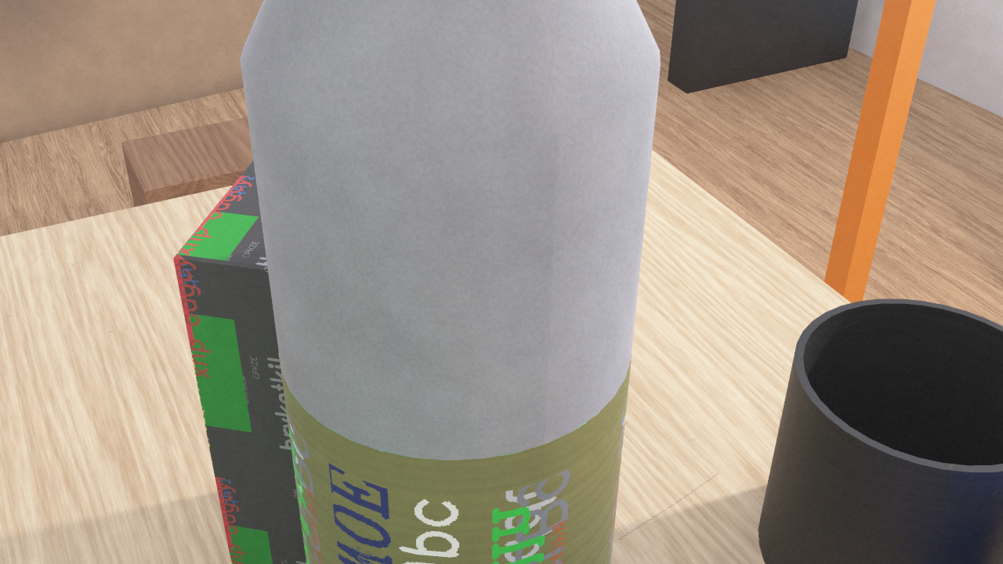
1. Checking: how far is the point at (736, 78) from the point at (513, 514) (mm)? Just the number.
2789
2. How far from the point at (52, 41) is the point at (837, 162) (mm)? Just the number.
1840
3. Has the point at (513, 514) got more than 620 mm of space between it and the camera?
no
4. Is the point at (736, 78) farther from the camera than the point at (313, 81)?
yes
